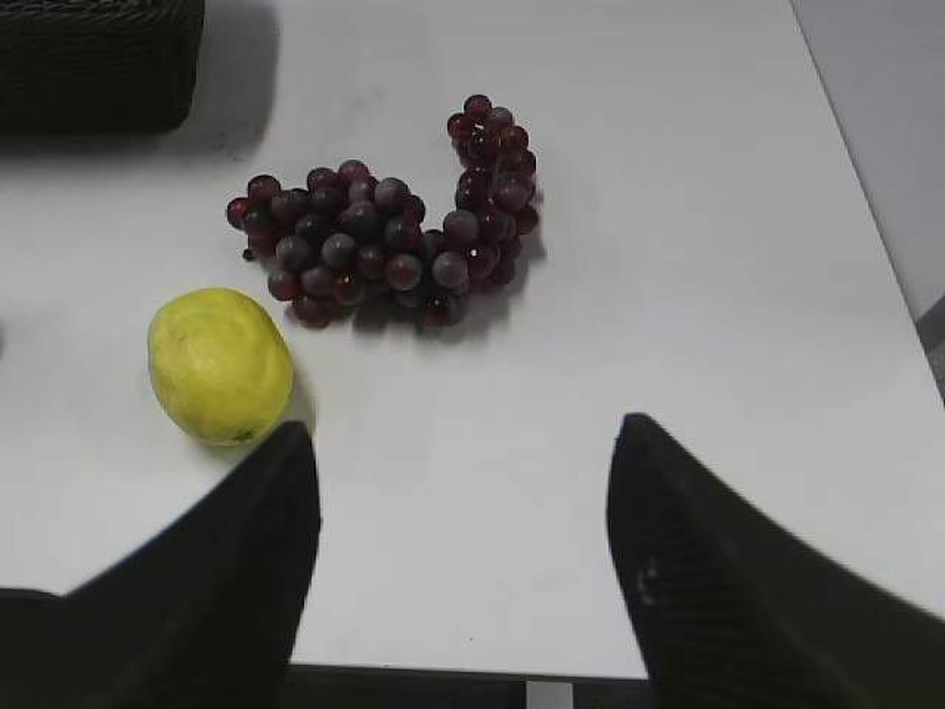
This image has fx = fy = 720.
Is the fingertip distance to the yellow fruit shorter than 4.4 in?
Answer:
No
